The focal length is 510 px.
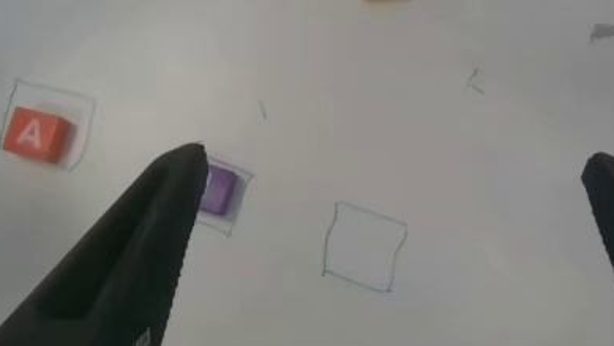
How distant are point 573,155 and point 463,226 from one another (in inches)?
3.66

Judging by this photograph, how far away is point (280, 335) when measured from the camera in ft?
1.081

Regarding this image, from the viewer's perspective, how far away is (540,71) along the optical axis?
13.72 inches

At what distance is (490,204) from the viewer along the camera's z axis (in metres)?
0.336

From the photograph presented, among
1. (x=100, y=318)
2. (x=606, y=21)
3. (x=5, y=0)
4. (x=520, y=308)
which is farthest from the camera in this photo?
(x=5, y=0)

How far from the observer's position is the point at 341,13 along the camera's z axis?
362 mm

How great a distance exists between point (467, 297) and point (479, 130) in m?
0.113

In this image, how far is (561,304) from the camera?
1.058ft

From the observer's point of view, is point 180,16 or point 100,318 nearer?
point 100,318

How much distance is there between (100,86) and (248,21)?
110 millimetres

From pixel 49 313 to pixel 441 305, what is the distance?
0.929ft

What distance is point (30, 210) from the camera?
351 mm

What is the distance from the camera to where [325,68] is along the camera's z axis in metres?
0.356

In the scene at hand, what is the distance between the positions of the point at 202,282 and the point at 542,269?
224 millimetres

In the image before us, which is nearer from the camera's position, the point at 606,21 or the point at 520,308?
the point at 520,308

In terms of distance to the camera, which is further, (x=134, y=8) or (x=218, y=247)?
(x=134, y=8)

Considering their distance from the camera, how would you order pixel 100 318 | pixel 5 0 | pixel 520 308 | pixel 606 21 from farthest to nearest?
1. pixel 5 0
2. pixel 606 21
3. pixel 520 308
4. pixel 100 318

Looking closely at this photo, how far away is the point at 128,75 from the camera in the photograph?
362 mm

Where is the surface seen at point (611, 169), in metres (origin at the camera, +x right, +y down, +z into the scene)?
(0.065, -0.001, 0.103)

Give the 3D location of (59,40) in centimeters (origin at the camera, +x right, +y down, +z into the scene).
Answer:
(-16.8, -9.1, 36.9)

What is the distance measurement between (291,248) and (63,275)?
254 millimetres

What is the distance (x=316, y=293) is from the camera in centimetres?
33.3

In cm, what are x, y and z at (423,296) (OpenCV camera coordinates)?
(7.7, 8.1, 32.8)
